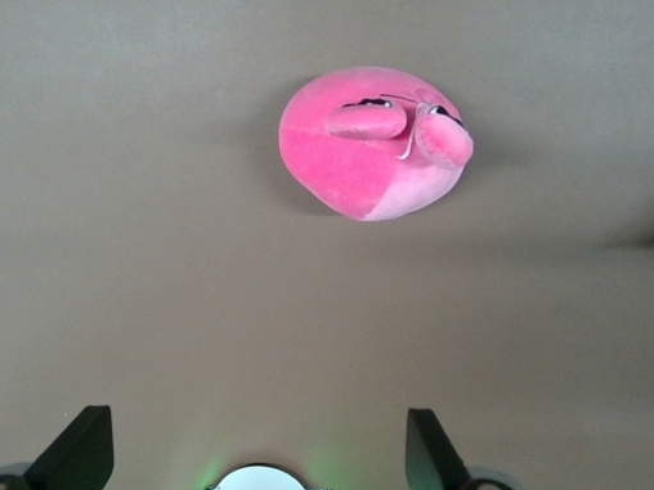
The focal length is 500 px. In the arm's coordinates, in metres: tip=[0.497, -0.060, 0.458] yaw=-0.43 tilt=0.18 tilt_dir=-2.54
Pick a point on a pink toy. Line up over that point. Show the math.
Pink toy: pixel (371, 138)
Going straight down, the gripper lands at: (316, 215)
Error right in the image: about 0.051 m
Error up in the image: about 0.091 m
Image right, in the arm's axes = (cos(yaw), sin(yaw)) = (cos(-0.43), sin(-0.43)) = (0.909, -0.417)
Image up, in the arm's axes = (-sin(yaw), cos(yaw)) = (0.417, 0.909)
Move = error right * image right + error up * image up = 0.051 * (0.909, -0.417) + 0.091 * (0.417, 0.909) = (0.084, 0.061) m
Target = tip + move = (0.497, -0.060) + (0.084, 0.061) = (0.581, 0.001) m
Distance to move = sqrt(0.084^2 + 0.061^2) = 0.104 m
Already lined up (within 0.02 m)? 0.104 >= 0.02, so no
